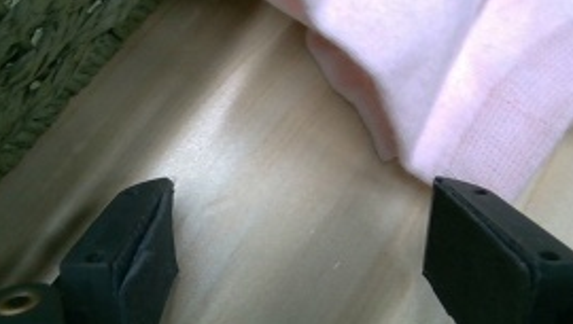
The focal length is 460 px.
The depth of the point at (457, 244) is nine centimetres.
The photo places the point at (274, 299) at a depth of eleven centimetres.
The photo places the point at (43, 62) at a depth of nine centimetres.
